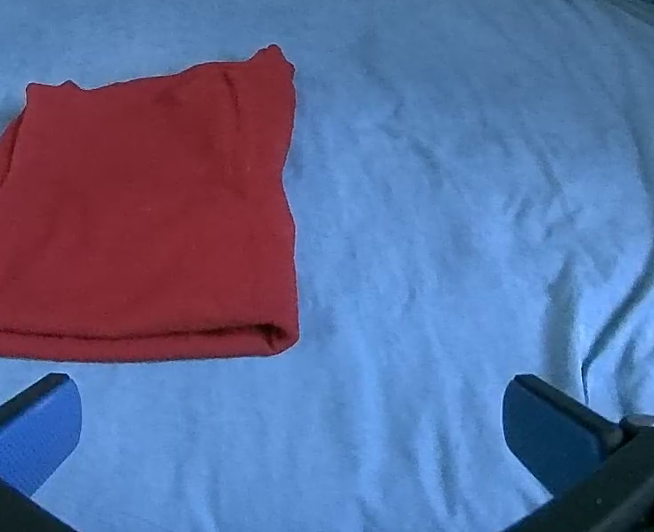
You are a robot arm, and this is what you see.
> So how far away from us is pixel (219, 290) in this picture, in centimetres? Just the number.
41.7
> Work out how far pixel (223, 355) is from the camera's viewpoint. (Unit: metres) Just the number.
0.392
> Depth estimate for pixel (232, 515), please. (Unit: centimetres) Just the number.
32.8
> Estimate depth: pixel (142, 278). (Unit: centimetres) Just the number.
42.1
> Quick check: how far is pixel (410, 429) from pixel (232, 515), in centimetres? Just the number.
11.1
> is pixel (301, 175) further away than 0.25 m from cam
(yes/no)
yes
